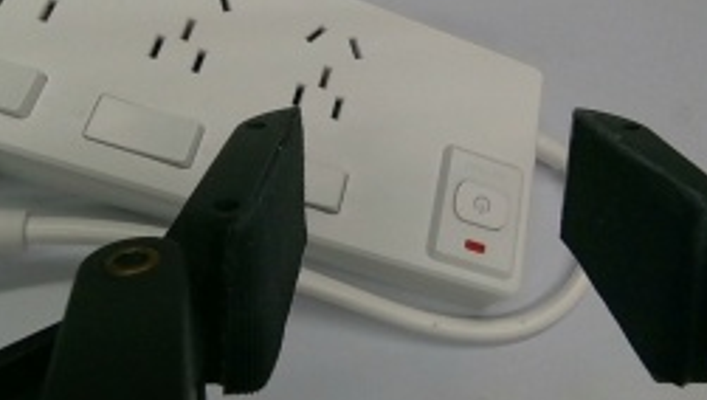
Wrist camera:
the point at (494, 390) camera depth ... 20.5 cm.
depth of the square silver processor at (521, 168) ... No square silver processor visible.
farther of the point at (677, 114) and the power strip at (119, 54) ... The point at (677, 114).
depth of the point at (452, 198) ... 19.1 cm.
